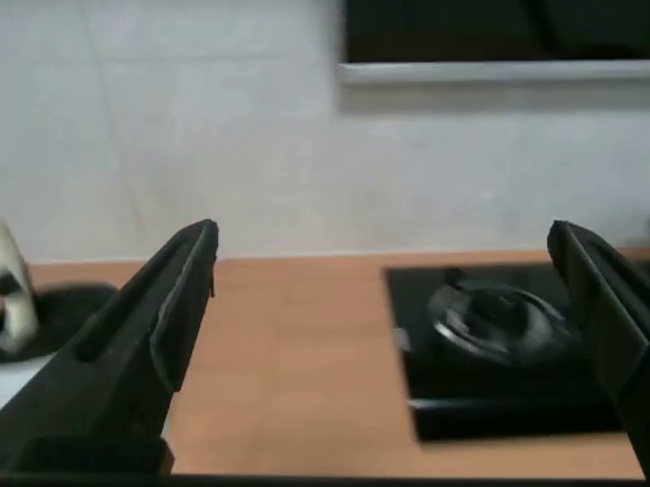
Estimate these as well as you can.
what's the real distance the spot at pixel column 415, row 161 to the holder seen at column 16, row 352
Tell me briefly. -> Around 70.8cm.
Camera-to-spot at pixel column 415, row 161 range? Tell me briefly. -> 88.0cm.
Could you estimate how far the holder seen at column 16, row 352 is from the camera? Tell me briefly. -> Looks like 40.1cm.
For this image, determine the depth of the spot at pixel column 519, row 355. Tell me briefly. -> 64.9cm from the camera.
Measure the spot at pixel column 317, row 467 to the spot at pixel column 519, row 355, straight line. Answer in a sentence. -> They're about 35.0cm apart.
